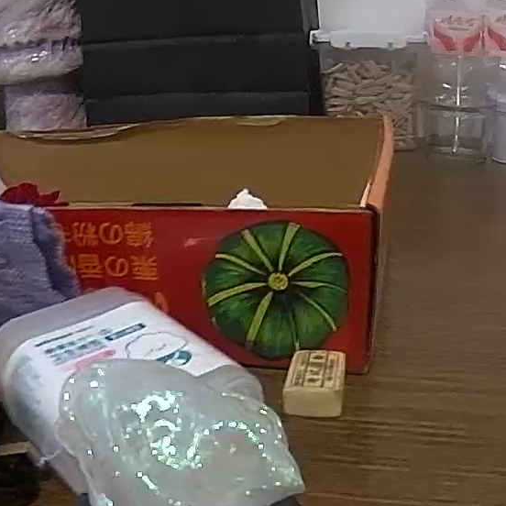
Which is smaller in real life, the iridescent plastic wrap @ (183, 462) or the small tan block @ (315, 371)?
A: the iridescent plastic wrap B: the small tan block
B: the small tan block

In the wrist camera image, does the small tan block @ (315, 371) need to be moved right or left to be at the iridescent plastic wrap @ (183, 462)?
A: right B: left
B: left

The location of the red cardboard box @ (280, 280): how do I move the iridescent plastic wrap @ (183, 462) there, using the camera's left/right, up/down and forward/back?
A: right by 4 cm / down by 5 cm / forward by 14 cm B: right by 4 cm / up by 5 cm / forward by 14 cm C: left by 4 cm / down by 5 cm / forward by 14 cm D: left by 4 cm / up by 5 cm / forward by 14 cm
B: right by 4 cm / up by 5 cm / forward by 14 cm

